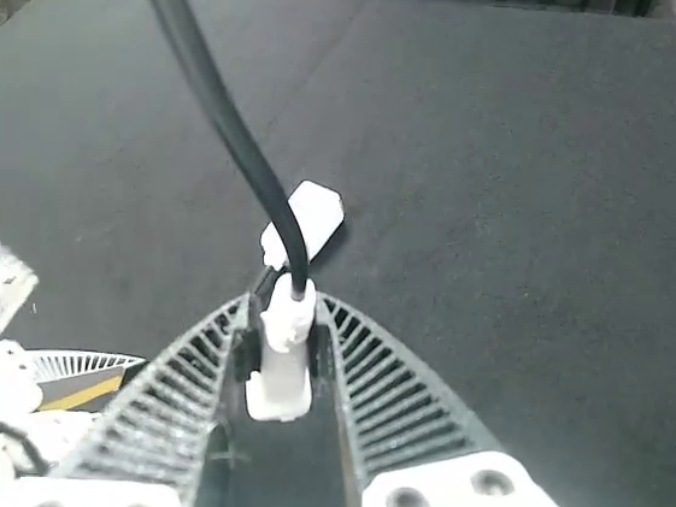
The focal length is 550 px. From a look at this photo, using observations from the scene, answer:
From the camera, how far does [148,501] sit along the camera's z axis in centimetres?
7.3

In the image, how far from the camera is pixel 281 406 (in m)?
0.130

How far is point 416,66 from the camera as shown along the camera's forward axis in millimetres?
416

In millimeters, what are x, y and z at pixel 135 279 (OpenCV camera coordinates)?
(-132, 17, 355)

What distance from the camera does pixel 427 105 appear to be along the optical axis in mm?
391

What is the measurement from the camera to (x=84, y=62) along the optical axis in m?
0.522

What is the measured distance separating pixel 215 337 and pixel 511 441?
0.618 feet

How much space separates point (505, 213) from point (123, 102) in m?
0.337

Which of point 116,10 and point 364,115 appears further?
point 116,10

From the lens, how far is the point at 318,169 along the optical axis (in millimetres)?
377

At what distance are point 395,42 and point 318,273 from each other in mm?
220

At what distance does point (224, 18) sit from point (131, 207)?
22.8cm

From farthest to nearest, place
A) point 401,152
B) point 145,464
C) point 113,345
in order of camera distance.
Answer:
1. point 401,152
2. point 113,345
3. point 145,464

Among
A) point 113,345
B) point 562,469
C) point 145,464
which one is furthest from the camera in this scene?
point 113,345

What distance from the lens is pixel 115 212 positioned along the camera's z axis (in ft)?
1.294

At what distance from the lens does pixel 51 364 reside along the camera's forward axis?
0.237 meters

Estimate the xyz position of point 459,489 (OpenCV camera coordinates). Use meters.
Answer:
(0.017, 0.033, 0.078)

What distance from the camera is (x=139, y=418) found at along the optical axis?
0.089 meters

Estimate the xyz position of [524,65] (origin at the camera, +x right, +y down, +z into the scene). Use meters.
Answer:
(0.133, -0.134, 0.392)

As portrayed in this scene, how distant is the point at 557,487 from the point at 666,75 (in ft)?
0.899

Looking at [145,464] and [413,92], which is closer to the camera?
[145,464]

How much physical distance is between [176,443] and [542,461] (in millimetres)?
209

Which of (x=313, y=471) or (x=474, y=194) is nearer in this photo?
(x=313, y=471)
